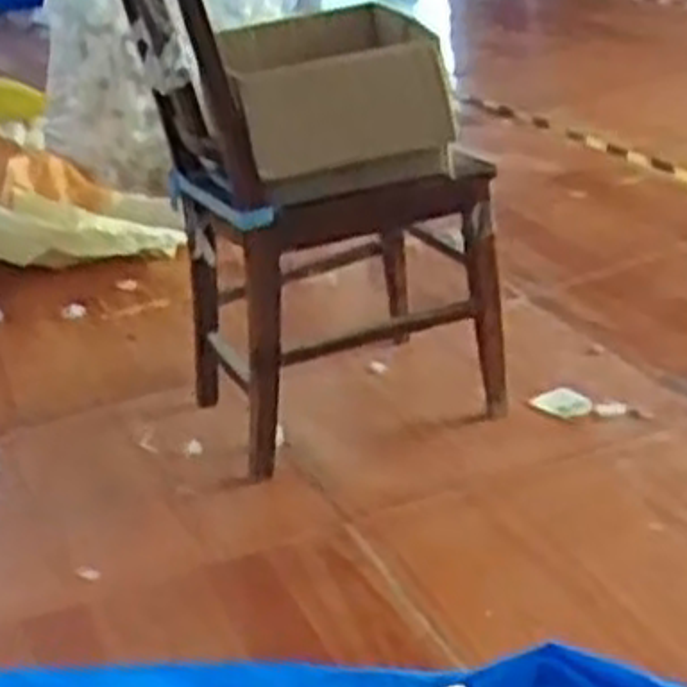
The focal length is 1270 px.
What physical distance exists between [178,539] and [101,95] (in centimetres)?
107.3

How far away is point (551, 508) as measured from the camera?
1.726 meters

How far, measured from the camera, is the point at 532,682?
1339 mm

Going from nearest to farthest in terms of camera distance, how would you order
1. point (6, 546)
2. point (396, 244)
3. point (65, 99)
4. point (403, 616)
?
point (403, 616) → point (6, 546) → point (396, 244) → point (65, 99)

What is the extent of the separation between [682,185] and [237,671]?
1746mm

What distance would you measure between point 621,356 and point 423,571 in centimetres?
71.4

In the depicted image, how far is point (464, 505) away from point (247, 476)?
333 mm

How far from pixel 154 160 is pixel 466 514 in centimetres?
123.0

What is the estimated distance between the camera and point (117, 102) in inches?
97.35

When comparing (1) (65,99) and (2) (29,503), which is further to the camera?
(1) (65,99)

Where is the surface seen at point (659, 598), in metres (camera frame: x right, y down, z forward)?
(0.377, 0.305, 1.526)

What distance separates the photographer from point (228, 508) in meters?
1.794

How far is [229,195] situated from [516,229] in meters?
0.833

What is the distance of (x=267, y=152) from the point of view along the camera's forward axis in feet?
5.447

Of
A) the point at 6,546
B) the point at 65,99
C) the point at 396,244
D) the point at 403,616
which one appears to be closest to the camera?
the point at 403,616

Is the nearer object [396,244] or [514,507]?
[514,507]

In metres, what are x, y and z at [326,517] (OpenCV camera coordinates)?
(-0.024, 0.246, 1.782)

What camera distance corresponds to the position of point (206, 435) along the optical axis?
198.1cm

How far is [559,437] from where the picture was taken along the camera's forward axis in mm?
1927

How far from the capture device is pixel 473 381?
1.948m

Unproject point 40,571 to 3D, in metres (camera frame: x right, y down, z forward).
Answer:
(-0.408, 0.307, 1.676)

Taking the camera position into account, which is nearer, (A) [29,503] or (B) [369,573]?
(B) [369,573]

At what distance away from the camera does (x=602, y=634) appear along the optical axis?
4.999 feet
